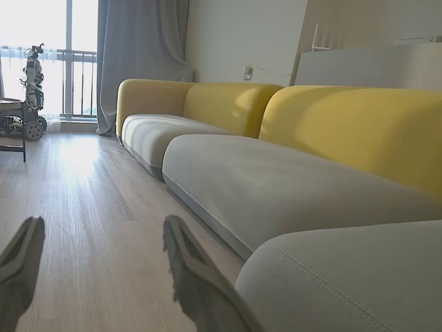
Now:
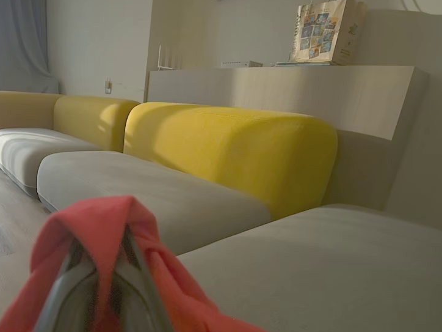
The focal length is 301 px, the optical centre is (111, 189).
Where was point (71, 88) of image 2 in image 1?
[206, 76]
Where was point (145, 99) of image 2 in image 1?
[291, 83]
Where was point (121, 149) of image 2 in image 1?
[256, 135]
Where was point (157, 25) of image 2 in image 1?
[314, 2]
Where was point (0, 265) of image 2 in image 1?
[123, 227]
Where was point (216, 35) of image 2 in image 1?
[390, 8]
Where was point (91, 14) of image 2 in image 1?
out of view
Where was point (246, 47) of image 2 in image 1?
[431, 21]
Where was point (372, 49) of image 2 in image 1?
out of view
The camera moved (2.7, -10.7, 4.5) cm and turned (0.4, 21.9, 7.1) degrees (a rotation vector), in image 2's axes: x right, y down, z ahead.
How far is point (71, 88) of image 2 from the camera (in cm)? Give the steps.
Same point in image 1: (206, 76)
Lens distortion: small
Corrected for the turn = (206, 76) rotated by (-0.4, -21.9, -7.1) degrees = (74, 79)
Disparity in y = 79 - 88 = -9 px, too small to triangulate
Depth by eye ≈ 319.7 cm
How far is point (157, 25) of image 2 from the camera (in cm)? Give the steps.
Same point in image 1: (314, 2)
Lens distortion: too large to triangulate
Depth by eye ≈ 210.6 cm
